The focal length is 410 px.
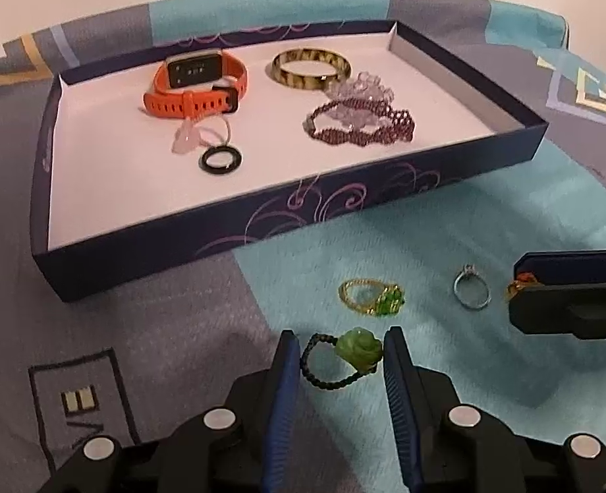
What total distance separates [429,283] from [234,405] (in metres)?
0.114

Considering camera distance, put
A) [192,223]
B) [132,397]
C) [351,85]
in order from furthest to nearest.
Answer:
[351,85]
[192,223]
[132,397]

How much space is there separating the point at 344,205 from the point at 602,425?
0.159 metres

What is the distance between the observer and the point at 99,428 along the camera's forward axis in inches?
4.84

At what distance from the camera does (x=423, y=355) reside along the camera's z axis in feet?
0.497

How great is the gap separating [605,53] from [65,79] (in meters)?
0.952

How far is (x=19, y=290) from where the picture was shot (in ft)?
0.512

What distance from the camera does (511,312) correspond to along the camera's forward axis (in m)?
0.130

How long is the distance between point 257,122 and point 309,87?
2.27 inches

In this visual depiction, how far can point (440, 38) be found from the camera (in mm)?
438

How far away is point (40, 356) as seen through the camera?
13.7cm

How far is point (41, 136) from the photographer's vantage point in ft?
0.607

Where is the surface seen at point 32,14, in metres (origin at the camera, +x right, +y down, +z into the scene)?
(-0.253, -0.206, 0.262)

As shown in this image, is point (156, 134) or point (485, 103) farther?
point (485, 103)

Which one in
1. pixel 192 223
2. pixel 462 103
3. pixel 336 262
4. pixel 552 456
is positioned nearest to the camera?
pixel 552 456

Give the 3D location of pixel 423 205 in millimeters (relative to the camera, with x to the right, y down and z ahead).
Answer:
(63, -21, 207)

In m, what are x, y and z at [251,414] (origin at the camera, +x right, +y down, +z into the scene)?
(-0.012, 0.038, 0.085)

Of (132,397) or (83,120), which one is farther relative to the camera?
(83,120)

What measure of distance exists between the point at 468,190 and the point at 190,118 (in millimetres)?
177

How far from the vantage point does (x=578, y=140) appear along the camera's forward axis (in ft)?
0.897

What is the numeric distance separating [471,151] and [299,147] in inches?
3.90

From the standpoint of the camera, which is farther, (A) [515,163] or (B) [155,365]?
(A) [515,163]

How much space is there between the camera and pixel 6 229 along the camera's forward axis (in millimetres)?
179
